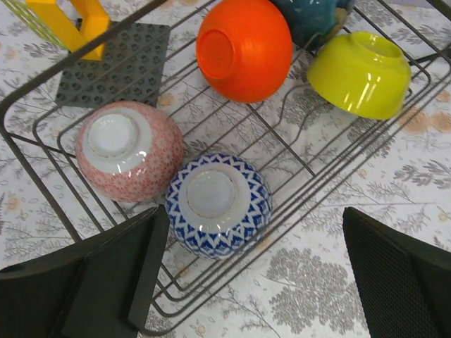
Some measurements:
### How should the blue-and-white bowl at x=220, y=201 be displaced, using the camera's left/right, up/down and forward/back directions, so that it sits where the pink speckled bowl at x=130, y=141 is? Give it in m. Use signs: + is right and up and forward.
(-0.088, 0.057, 0.013)

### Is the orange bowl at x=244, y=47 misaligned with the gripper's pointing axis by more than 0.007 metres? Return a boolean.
true

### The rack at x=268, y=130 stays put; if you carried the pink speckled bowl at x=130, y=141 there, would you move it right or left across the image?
right

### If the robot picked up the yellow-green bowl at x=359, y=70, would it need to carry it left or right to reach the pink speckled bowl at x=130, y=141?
left

